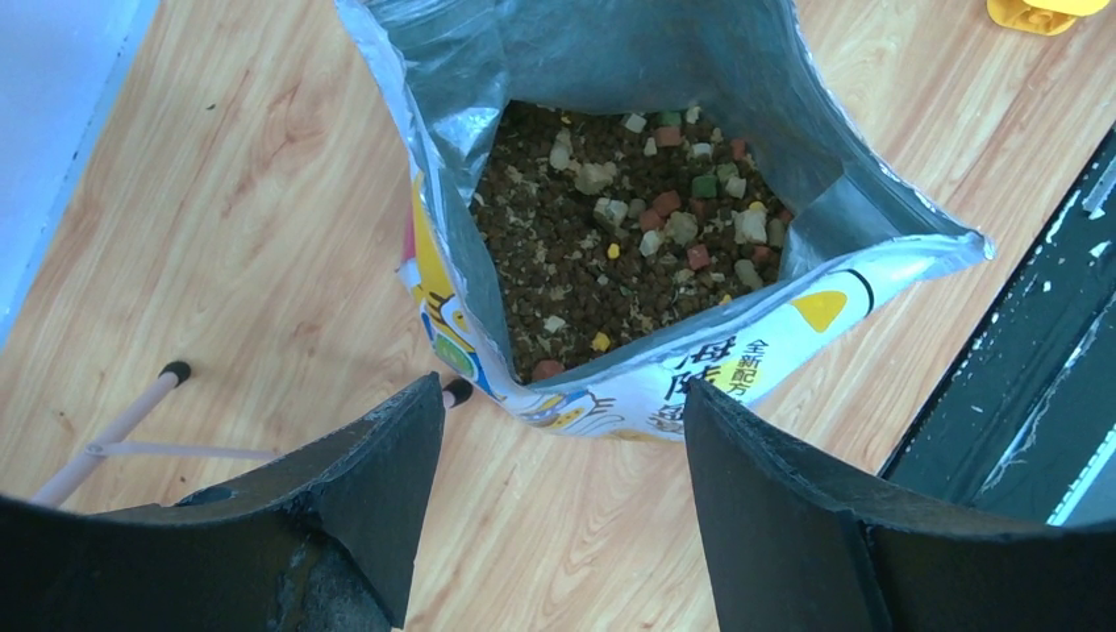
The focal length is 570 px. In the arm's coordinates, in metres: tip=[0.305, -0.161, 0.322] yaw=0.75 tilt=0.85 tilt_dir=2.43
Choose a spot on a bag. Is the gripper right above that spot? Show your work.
Bag: at (462, 55)
Spot straight below the gripper: (605, 337)
Gap right in the image ≈ -0.045 m
Gap up in the image ≈ 0.110 m
Image right, in the arm's axes = (cos(yaw), sin(yaw)) = (cos(0.75), sin(0.75)) = (0.732, 0.682)
Image up, in the arm's axes = (-sin(yaw), cos(yaw)) = (-0.682, 0.732)
Move = gap right × image right + gap up × image up = -0.045 × (0.732, 0.682) + 0.110 × (-0.682, 0.732) = (-0.108, 0.050) m
Goal = tip + move = (0.305, -0.161) + (-0.108, 0.050) = (0.197, -0.111) m
Length of the move = √((-0.108)² + 0.050²) = 0.119 m
Lined up (within 0.02 m)? 0.119 ≥ 0.02, so no
